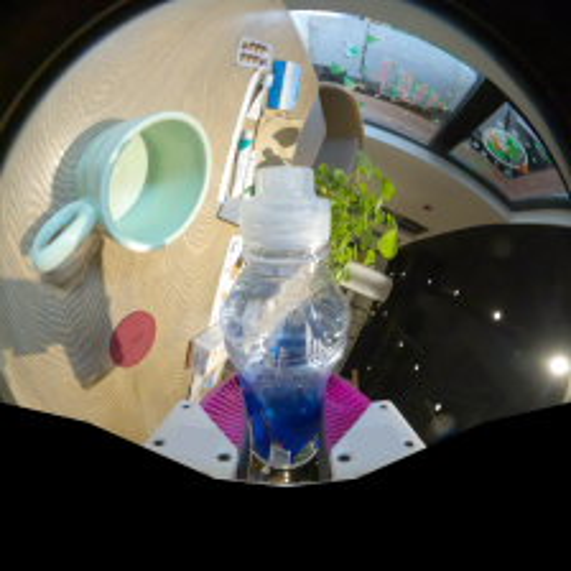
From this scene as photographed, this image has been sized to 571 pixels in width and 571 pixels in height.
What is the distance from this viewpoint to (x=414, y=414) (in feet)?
8.663

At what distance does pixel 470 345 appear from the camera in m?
2.103

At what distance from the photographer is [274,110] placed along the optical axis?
29.8 centimetres

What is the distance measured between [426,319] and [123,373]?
4.185 metres

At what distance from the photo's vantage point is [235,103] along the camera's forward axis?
0.224m

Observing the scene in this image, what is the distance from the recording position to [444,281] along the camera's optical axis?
3137 millimetres

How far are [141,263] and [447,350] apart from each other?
360.9 cm

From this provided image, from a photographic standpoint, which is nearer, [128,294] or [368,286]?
[128,294]

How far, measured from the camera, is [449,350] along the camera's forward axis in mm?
2491

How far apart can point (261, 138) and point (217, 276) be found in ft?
0.894

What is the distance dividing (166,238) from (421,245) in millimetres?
5012

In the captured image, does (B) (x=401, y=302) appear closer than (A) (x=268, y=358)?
No

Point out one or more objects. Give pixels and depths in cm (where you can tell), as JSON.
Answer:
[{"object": "light tabletop", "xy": [103, 307], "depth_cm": 17.6}, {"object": "small green plant", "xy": [363, 210], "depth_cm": 39.6}, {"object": "clear plastic bottle", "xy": [289, 319]}, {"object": "pale green mug", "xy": [141, 179], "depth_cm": 16.0}]

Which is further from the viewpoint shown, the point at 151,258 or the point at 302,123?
the point at 302,123

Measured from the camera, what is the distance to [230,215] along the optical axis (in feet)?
1.084

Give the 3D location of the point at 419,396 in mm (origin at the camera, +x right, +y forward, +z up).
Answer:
(2117, 2742, -1793)

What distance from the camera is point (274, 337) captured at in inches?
3.21

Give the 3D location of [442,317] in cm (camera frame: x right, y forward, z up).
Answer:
(253.9, 295.6, -54.1)
